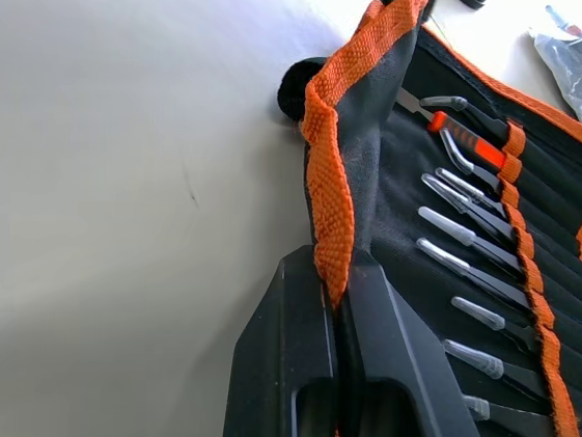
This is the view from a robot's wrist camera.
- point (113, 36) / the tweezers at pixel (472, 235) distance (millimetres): 134
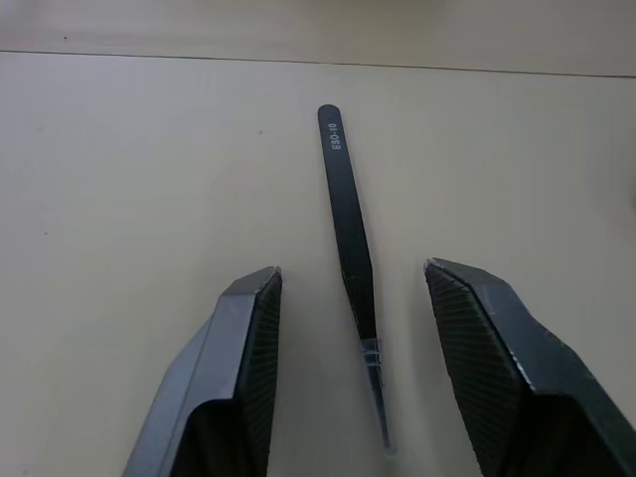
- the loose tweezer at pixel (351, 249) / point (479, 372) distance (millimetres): 48
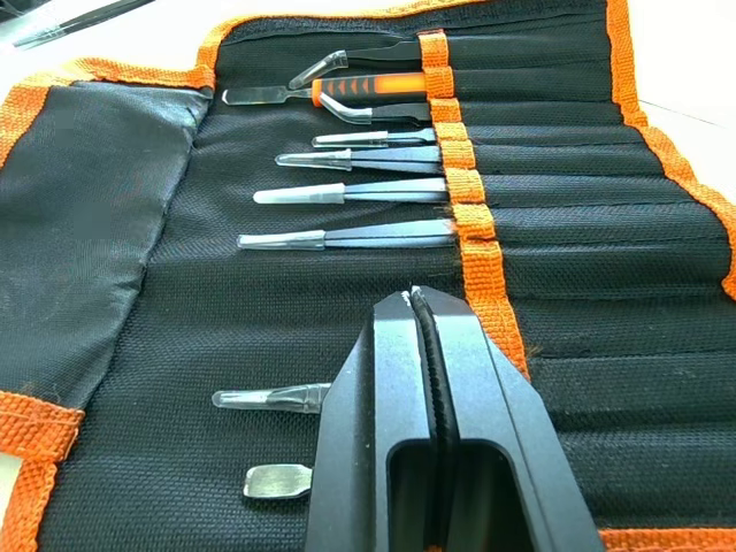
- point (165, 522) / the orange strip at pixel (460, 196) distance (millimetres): 102
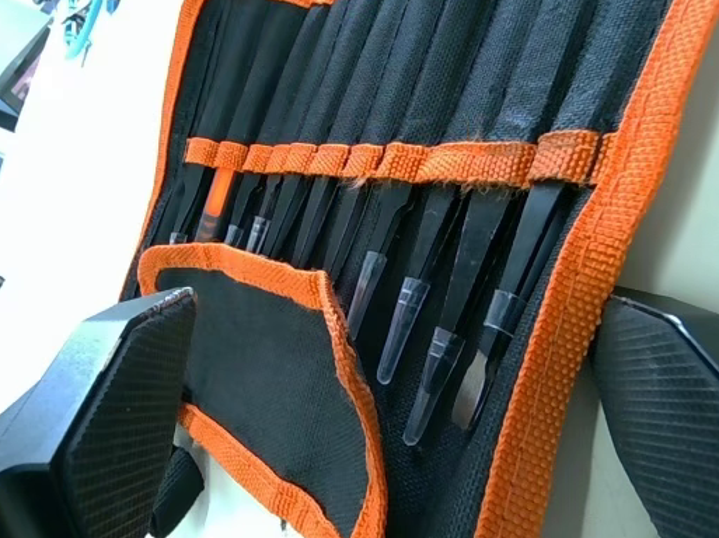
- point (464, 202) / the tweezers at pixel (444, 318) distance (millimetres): 27
